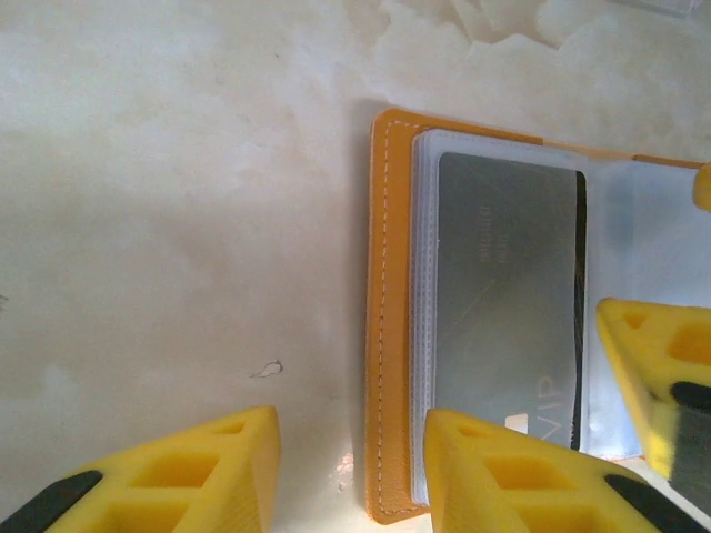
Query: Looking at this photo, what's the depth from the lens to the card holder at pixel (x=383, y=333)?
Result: About 10.9 centimeters.
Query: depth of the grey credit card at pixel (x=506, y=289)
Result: About 11.8 centimeters.
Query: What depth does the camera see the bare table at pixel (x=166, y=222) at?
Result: About 9.7 centimeters.
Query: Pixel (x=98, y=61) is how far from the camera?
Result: About 9.2 centimeters.
